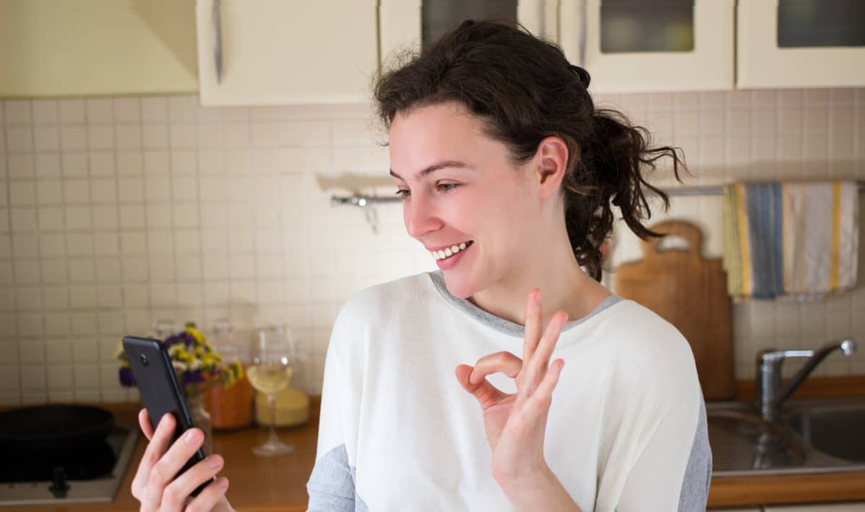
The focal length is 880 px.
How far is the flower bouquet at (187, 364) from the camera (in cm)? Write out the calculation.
Endpoints: (116, 354), (243, 376)
Real span ≈ 29.2 cm
Span in the image = √((243 − 116)² + (376 − 354)²) = 129 px
Depth = focal length × real span / span in the image = 880 × 29.2 / 129 = 199.2 cm
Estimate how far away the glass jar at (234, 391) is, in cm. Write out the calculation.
Endpoints: (227, 321), (227, 431)
Real span ≈ 27.2 cm
Span in the image = 431 − 321 = 110 px
Depth = focal length × real span / span in the image = 880 × 27.2 / 110 = 217.6 cm
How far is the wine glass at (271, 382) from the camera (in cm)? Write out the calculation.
Endpoints: (269, 326), (269, 456)
Real span ≈ 30.5 cm
Span in the image = 456 − 326 = 130 px
Depth = focal length × real span / span in the image = 880 × 30.5 / 130 = 206.5 cm
